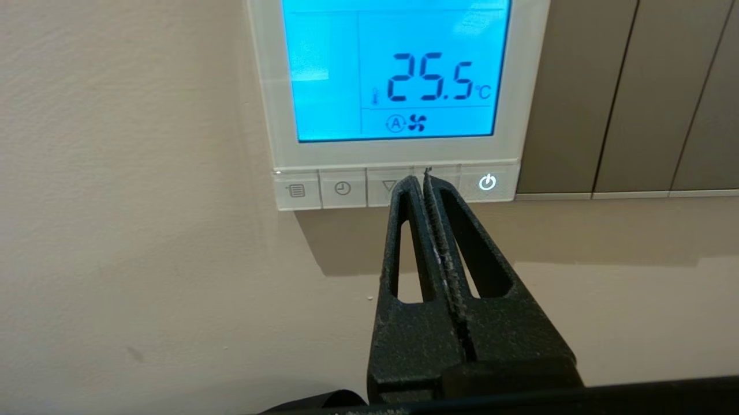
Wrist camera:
Which lies at the greater depth: the spot at (709, 227) or the control panel at (511, 87)? the spot at (709, 227)
Compute the depth of the spot at (125, 140) in camera coordinates. around 5.2in
Checking: how far is the buttons at (343, 188) from my camera right now? around 5.1in
How far apart, point to point, are the spot at (209, 26) and the buttons at (343, 188)? around 2.6in
Find the distance between the spot at (209, 26) and the camera. around 4.6in
